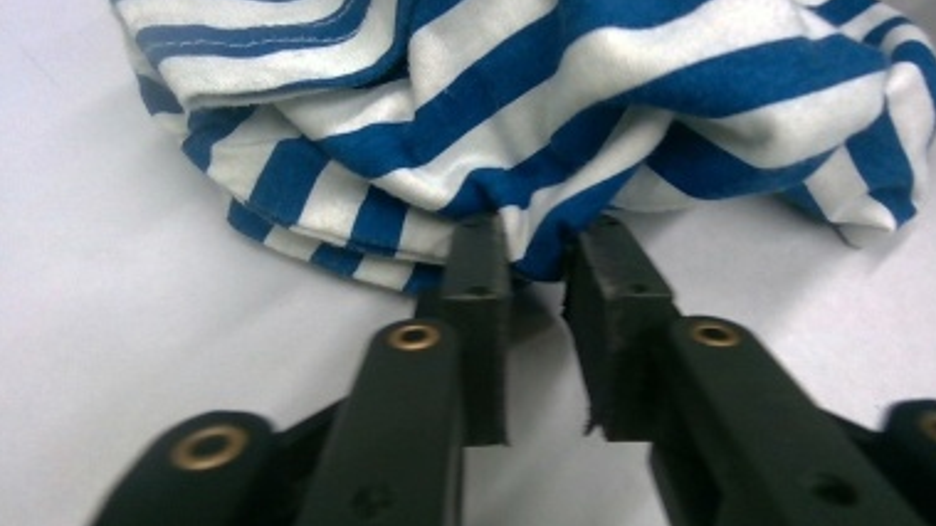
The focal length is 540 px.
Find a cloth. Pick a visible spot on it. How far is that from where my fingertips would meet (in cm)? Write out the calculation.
Where the fingertips would meet: pixel (530, 268), depth ≈ 10.8 cm
Cloth: pixel (539, 95), depth ≈ 9.5 cm
Ahead = object depth - fingertip depth = 9.5 - 10.8 = -1.3 cm
Right of the fingertips ≈ 0.1 cm
Down from the fingertips ≈ -3.0 cm
Straight-line distance = √(ahead² + right² + down²) = √((-1.3)² + 0.1² + (-3.0)²) = 3.3 cm
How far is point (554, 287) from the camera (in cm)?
11.5
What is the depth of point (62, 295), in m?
0.103
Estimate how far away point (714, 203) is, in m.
0.131
